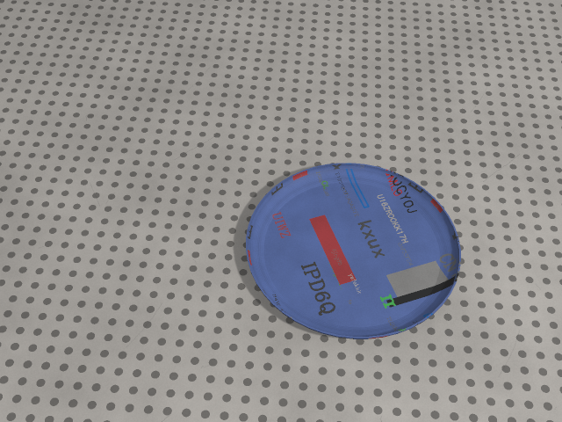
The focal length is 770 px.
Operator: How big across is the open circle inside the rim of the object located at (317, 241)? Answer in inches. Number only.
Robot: 6
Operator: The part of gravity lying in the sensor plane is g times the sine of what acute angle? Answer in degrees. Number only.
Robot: 38
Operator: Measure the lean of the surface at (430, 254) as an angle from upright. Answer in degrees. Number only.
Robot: 90
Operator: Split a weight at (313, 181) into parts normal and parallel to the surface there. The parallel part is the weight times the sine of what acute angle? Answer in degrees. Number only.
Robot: 23
